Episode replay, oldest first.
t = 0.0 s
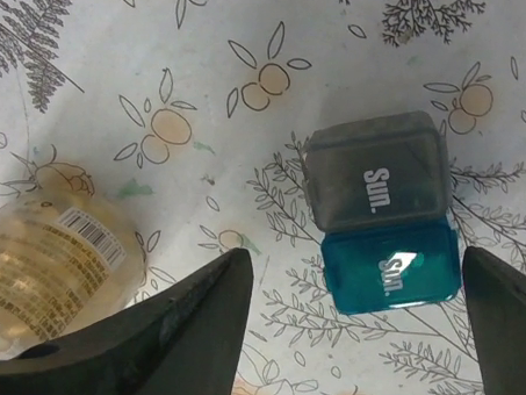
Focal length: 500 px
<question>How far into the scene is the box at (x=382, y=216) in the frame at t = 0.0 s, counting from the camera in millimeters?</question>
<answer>139</answer>
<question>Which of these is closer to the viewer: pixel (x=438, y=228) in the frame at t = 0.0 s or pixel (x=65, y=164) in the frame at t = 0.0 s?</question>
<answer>pixel (x=438, y=228) in the frame at t = 0.0 s</answer>
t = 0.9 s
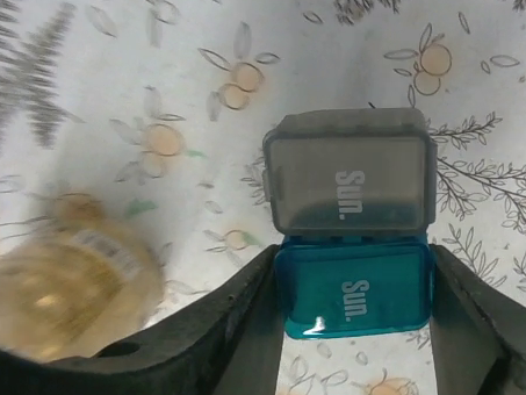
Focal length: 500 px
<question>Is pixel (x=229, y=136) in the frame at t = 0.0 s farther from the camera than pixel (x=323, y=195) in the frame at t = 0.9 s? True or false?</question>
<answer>true</answer>
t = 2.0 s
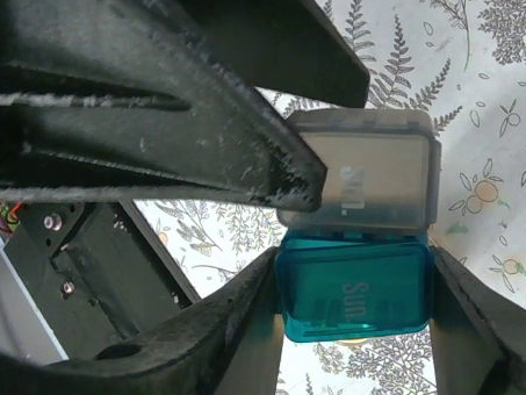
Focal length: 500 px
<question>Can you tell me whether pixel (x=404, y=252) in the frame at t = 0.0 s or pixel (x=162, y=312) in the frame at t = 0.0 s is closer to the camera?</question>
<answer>pixel (x=162, y=312) in the frame at t = 0.0 s</answer>
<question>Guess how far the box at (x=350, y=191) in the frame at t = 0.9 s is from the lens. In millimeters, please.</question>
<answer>116</answer>
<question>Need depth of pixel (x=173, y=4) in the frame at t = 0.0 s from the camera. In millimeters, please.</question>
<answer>149</answer>
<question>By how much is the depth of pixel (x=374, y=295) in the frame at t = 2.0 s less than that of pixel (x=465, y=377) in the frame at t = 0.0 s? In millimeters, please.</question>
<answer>65</answer>
